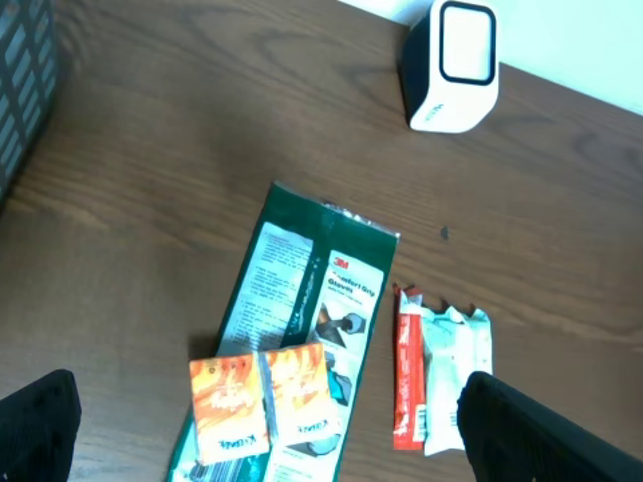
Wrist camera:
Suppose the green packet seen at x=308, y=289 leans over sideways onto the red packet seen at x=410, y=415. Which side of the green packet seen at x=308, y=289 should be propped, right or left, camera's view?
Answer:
right
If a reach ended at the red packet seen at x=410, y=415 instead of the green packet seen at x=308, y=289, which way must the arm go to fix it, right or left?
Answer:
left
